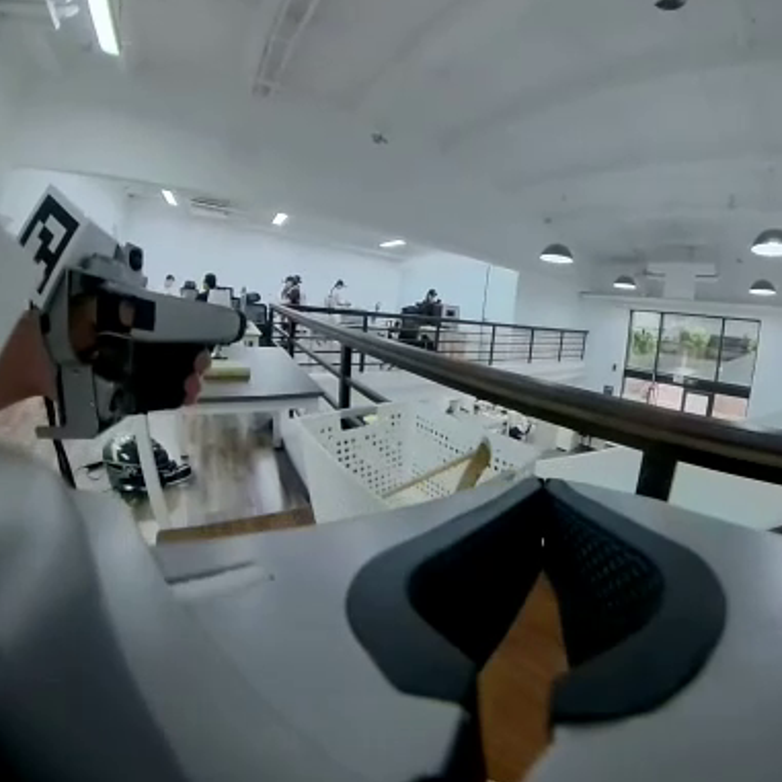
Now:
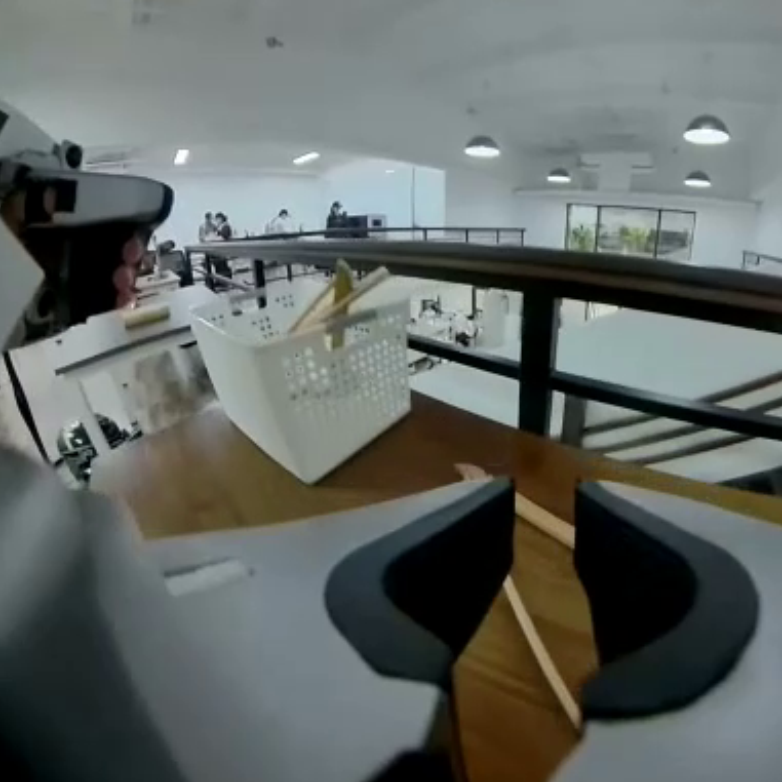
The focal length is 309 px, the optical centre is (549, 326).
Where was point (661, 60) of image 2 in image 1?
[726, 176]
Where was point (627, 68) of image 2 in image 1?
[693, 184]
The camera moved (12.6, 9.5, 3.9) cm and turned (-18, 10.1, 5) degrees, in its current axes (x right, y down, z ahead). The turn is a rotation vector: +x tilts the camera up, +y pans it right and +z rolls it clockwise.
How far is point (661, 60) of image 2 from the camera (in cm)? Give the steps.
Same point in image 1: (726, 176)
Lens distortion: too large to triangulate
Depth ~ 311.4 cm
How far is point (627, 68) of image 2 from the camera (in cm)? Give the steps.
Same point in image 1: (693, 184)
Lens distortion: too large to triangulate
Depth ~ 342.5 cm
